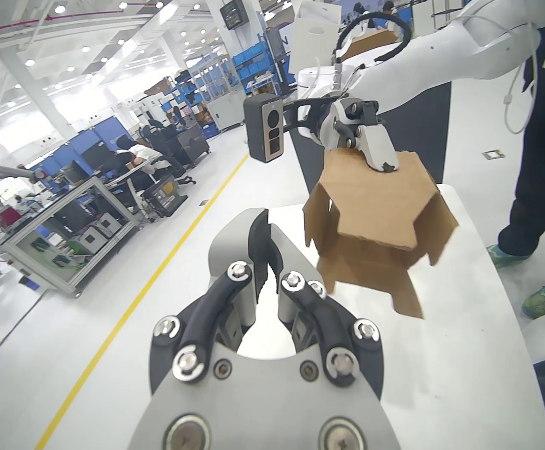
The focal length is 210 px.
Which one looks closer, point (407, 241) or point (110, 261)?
point (407, 241)

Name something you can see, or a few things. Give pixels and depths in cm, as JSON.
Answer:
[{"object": "brown carton", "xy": [375, 212], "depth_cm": 12.8}]

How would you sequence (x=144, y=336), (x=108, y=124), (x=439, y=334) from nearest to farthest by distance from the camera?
1. (x=439, y=334)
2. (x=144, y=336)
3. (x=108, y=124)

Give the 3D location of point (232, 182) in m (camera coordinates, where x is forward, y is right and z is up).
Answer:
(2.878, -0.475, 0.646)

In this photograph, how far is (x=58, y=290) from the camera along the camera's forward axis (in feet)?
8.52

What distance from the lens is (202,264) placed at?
5.863ft

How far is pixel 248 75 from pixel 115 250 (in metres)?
6.32

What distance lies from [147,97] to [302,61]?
4.22 meters

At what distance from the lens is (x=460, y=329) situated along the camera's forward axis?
12.06 inches

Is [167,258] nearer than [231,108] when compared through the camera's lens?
Yes

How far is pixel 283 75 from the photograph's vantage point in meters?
6.28

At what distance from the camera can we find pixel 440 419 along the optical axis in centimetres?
24.3

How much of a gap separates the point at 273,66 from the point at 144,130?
4.98 metres

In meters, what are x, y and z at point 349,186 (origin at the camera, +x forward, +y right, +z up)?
(0.151, 0.062, 0.031)

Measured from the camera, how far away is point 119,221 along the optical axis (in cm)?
282.6

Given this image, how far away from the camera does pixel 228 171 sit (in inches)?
129.05

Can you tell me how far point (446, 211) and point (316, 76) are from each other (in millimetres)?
273

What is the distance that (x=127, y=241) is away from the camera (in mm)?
2828
